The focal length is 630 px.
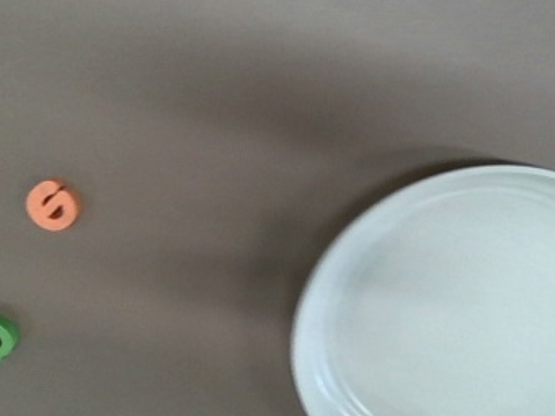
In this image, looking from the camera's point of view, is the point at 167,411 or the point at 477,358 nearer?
the point at 477,358

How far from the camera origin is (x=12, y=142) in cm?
33.0

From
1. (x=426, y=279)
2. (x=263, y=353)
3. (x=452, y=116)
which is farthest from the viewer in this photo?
(x=263, y=353)

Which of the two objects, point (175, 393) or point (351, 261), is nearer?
point (351, 261)

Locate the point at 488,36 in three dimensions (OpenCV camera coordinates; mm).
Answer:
(100, -81, 297)

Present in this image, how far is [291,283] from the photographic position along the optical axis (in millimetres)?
343

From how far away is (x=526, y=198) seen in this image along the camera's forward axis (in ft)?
1.023

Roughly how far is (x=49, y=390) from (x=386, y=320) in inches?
7.99

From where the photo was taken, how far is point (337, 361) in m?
0.343

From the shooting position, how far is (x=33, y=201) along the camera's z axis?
13.11 inches

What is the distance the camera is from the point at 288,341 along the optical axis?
1.163ft

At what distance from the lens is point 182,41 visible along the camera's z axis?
309 mm

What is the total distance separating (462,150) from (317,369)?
13.8cm

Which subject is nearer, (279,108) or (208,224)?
(279,108)

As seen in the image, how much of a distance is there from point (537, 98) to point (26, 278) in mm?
286

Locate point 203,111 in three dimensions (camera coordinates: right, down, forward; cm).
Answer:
(-3.7, -4.8, 31.8)

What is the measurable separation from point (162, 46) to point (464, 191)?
6.48 inches

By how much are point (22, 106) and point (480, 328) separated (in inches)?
10.48

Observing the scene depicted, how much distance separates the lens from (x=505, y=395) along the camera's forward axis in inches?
13.70

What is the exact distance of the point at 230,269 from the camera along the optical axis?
0.344 metres

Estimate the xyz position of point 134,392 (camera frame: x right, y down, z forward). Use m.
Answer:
(-0.084, 0.109, 0.372)

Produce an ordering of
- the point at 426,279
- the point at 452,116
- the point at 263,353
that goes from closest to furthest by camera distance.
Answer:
the point at 452,116, the point at 426,279, the point at 263,353

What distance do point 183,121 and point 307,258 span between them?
9.6cm
